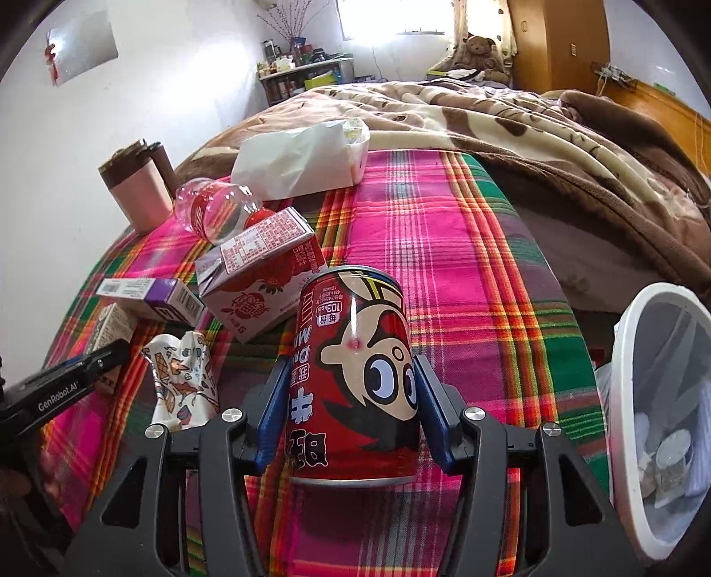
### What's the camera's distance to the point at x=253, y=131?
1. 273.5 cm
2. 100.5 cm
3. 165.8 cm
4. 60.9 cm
4.

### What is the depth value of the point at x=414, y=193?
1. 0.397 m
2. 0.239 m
2.

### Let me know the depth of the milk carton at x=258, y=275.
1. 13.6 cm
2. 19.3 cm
1.

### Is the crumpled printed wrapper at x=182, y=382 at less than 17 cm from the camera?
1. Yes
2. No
1.

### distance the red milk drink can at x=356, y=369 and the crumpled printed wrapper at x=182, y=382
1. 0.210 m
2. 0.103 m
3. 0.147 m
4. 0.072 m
2.

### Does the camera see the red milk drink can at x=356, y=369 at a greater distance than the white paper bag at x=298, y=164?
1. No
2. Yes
1.

